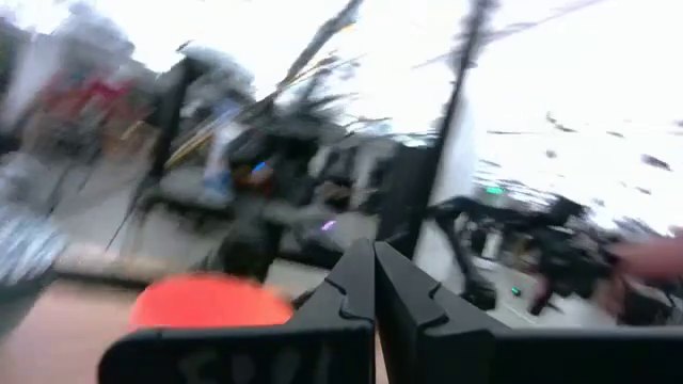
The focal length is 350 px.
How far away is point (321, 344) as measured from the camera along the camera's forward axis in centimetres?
3.5

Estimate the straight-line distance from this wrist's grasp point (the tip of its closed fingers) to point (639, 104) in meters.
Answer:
3.72

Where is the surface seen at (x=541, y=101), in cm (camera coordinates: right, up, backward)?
(172.2, 81.4, -299.5)

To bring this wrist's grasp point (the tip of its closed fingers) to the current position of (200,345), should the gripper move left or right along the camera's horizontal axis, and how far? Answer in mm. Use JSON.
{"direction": "left", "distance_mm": 25}

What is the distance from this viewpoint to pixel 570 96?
2.94m

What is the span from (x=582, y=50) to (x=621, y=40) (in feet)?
0.97

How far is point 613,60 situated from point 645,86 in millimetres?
332

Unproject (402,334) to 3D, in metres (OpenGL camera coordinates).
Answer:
(0.012, -0.028, -0.070)

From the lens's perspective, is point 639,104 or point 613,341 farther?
point 639,104

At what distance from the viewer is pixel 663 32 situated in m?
2.77

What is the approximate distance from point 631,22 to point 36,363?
12.902 ft

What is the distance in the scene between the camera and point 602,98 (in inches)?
113.65

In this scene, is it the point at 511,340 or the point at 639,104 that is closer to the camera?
the point at 511,340

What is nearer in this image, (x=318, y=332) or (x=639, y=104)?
(x=318, y=332)

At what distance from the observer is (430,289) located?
72 mm

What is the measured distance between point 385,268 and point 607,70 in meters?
3.71

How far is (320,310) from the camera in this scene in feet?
0.21

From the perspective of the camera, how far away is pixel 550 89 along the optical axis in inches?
117.12

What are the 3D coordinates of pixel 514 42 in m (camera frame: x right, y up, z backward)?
(1.465, 1.315, -2.944)

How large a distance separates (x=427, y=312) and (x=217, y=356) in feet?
0.13

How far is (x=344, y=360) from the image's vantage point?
36 millimetres

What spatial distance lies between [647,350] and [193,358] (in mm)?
48

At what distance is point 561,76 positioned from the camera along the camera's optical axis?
2946mm

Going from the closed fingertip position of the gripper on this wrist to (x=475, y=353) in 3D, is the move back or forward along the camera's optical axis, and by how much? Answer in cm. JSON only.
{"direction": "back", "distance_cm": 6.8}

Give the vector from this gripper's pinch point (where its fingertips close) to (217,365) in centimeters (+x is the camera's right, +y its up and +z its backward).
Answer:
(-2.4, 0.1, 7.3)
